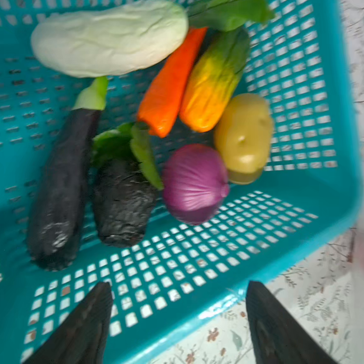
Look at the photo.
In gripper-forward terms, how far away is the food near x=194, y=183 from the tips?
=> 0.100 m
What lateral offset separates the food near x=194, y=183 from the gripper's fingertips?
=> right 0.015 m
